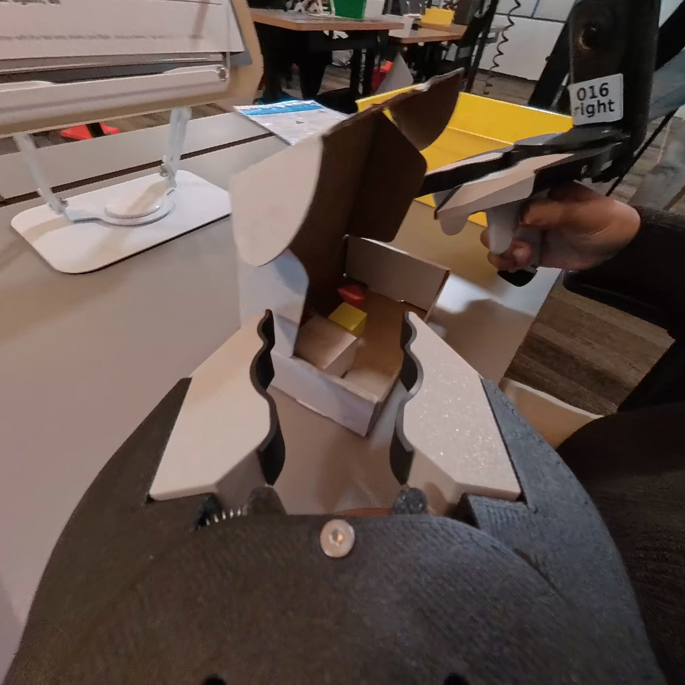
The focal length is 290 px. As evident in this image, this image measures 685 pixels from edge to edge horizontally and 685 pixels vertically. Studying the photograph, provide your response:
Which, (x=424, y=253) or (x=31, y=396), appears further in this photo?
(x=424, y=253)

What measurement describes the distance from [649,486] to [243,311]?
0.951ft

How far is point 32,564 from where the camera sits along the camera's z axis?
152 mm

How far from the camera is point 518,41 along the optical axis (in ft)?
13.983

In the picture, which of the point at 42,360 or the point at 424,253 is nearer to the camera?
the point at 42,360

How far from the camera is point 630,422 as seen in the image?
0.250 m

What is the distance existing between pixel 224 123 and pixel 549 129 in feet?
2.008

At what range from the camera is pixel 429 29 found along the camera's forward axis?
283.1 centimetres

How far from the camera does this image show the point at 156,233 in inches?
13.45

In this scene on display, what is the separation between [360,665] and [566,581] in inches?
1.46

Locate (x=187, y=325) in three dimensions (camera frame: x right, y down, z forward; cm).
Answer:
(-14.1, -1.5, 26.1)

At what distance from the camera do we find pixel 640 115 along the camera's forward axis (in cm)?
20.9

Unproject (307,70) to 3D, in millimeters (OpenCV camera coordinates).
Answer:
(-290, -2269, 2400)

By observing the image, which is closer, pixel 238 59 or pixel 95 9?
pixel 95 9

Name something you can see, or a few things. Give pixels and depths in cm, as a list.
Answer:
- plain wooden cube (326,343): 20.9 cm
- white mailer box (326,392): 19.2 cm
- yellow cube (348,319): 24.5 cm
- white tablet stand (122,218): 34.7 cm
- red cube (352,293): 26.7 cm
- yellow bin (493,126): 47.9 cm

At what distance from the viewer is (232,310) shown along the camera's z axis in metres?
0.277

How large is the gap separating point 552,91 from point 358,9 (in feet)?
6.204

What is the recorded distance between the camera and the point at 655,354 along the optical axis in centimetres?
128.8
